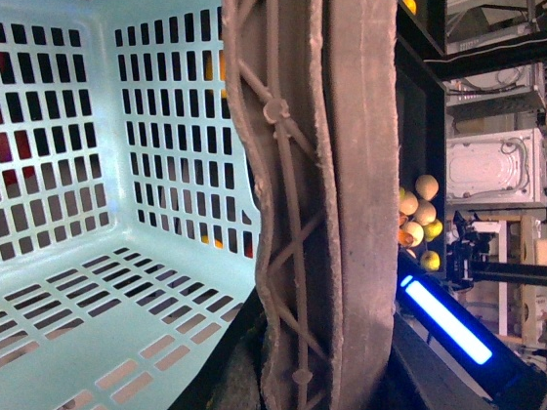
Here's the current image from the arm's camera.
[request] Quick one: depth of the spot at [319, 126]? [inches] Just the number.
[reply] 2.7
[request] What's the z-distance of the spot at [265, 400] from the camera? [inches] Just the number.
[reply] 2.8
[request] Guess how far the spot at [152, 343] is from the lens. [inches] Just the number.
[reply] 9.9
[request] How far is it from the spot at [152, 343] over to the spot at [265, 400]? [inches] Just the number.
[reply] 7.9
[request] In this image, which is closer: the spot at [158, 87] or the spot at [272, 21]?
[reply] spot at [272, 21]
[request] What depth does the camera see the spot at [318, 368] at? [inches] Just the number.
[reply] 2.8
[request] How far away does the spot at [350, 329] sit from the point where this was shot? [inches] Just the number.
[reply] 2.7
[request] How much is the distance from the spot at [158, 87] to the spot at [319, 126]? [inches] Just the number.
[reply] 10.5
